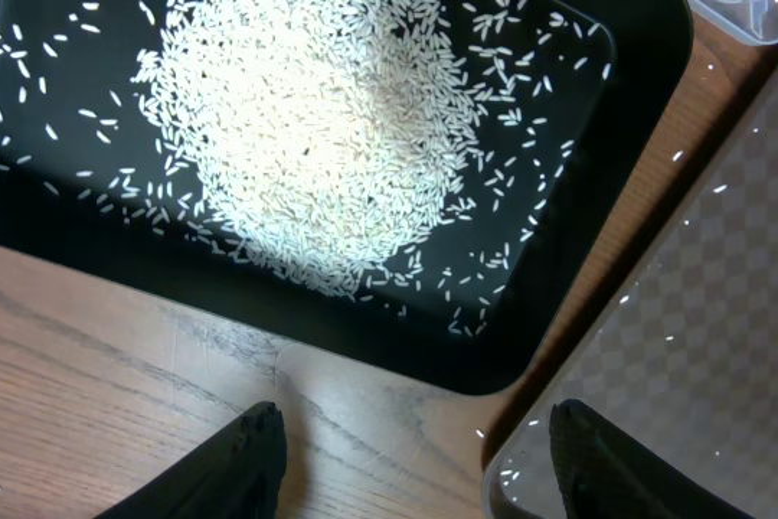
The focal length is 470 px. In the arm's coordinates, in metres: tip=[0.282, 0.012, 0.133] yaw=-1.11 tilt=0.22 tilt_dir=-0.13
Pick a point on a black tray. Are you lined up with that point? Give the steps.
Black tray: pixel (5, 211)
Where the gripper would land: (378, 249)
Error right in the picture ≈ -0.162 m
Error up in the picture ≈ 0.023 m
Picture right, in the arm's axes = (cos(yaw), sin(yaw)) = (cos(-1.11), sin(-1.11)) = (0.445, -0.896)
Picture up, in the arm's axes = (-sin(yaw), cos(yaw)) = (0.896, 0.445)
Move = error right × picture right + error up × picture up = -0.162 × (0.445, -0.896) + 0.023 × (0.896, 0.445) = (-0.051, 0.155) m
Goal = tip + move = (0.282, 0.012) + (-0.051, 0.155) = (0.231, 0.167) m
Distance to move = √((-0.051)² + 0.155²) = 0.163 m
Lined up (within 0.02 m)? 0.163 ≥ 0.02, so no
